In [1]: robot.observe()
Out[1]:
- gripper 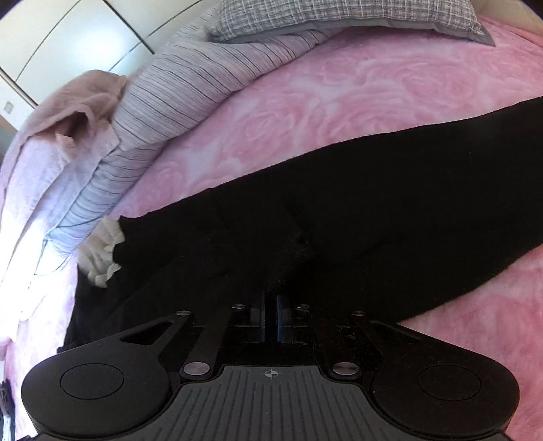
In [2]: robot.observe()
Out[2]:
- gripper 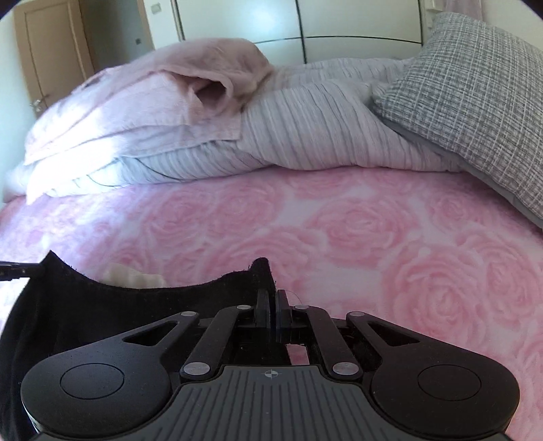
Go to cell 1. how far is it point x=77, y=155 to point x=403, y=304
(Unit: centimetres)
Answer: Straight line: 54.1cm.
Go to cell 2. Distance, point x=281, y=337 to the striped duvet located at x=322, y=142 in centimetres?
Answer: I get 31.4cm.
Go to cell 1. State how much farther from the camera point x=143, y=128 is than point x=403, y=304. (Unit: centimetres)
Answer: Point x=143, y=128 is farther by 24.9cm.
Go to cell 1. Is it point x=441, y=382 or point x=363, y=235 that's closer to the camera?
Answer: The closer one is point x=441, y=382.
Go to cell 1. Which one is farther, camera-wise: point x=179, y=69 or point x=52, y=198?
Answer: The more distant is point x=52, y=198.
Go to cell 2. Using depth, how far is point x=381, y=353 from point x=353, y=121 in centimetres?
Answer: The distance is about 35.6cm.
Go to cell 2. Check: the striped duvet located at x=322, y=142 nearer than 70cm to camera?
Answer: Yes.
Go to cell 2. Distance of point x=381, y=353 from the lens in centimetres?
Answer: It's 6.2cm away.
